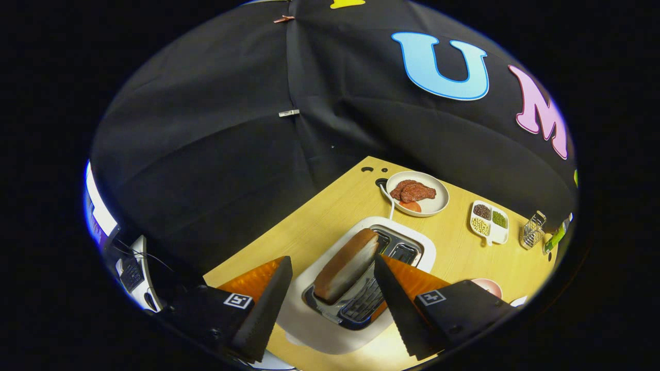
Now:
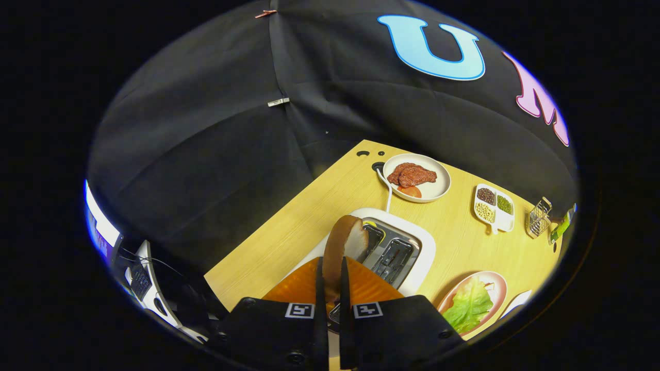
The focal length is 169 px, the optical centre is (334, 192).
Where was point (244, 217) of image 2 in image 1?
[244, 223]
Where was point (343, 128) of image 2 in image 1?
[349, 143]
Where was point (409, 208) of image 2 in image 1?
[410, 222]
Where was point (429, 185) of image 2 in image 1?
[428, 201]
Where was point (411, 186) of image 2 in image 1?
[412, 202]
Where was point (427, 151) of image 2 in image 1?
[428, 168]
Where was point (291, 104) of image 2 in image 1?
[300, 116]
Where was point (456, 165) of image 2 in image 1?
[455, 183]
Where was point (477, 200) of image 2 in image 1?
[473, 215]
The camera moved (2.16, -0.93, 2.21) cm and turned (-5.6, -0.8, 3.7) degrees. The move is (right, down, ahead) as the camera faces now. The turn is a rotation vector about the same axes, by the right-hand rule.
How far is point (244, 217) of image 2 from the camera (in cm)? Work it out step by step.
In image 1: (244, 223)
Lens distortion: too large to triangulate
Depth by eye: about 73.2 cm
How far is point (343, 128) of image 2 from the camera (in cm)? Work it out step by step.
In image 1: (349, 143)
Lens distortion: too large to triangulate
Depth by eye: about 72.7 cm
